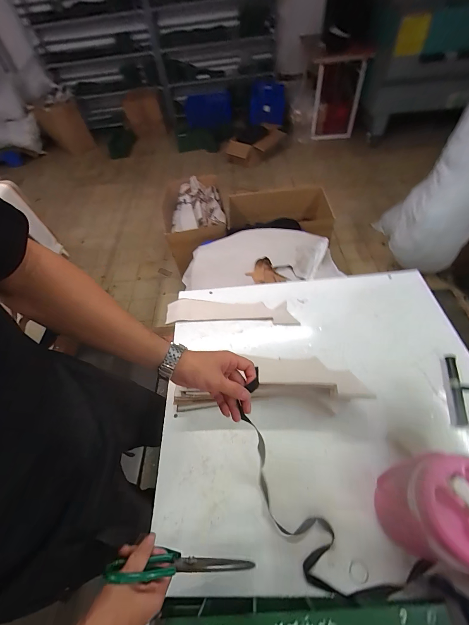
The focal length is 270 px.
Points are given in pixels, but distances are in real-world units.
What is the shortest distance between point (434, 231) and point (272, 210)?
3.129 ft

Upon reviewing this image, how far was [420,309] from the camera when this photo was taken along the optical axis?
81.4 cm

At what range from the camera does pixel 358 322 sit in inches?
32.82

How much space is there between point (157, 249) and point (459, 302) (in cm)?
220.1

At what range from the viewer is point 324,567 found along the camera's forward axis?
20.10 inches

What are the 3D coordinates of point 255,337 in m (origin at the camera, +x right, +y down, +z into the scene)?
(0.068, 0.080, 0.856)

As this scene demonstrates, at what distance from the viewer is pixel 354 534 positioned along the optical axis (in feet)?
1.75

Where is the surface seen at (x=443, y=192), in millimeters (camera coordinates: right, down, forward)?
(1169, -672, 1498)

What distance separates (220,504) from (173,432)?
0.631 feet

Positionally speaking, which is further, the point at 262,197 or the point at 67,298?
the point at 262,197

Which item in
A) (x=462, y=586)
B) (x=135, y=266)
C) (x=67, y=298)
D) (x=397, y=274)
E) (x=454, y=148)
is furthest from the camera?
(x=135, y=266)

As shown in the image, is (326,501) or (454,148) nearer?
(326,501)

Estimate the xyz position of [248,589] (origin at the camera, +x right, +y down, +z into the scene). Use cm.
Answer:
(2.6, 52.0, 50.2)

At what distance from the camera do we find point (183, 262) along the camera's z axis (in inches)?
63.08

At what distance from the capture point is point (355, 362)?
0.78 metres

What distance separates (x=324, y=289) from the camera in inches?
35.23

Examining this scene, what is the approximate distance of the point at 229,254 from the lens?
1315 millimetres

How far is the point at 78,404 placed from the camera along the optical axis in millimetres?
293

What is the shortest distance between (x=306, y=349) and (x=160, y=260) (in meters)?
1.71

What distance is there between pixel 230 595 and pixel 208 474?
0.20 m

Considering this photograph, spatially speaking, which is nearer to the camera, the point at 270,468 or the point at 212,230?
the point at 270,468

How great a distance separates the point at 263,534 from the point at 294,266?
3.197ft

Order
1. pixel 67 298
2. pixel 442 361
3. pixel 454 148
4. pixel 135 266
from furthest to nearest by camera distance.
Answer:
pixel 135 266, pixel 454 148, pixel 442 361, pixel 67 298
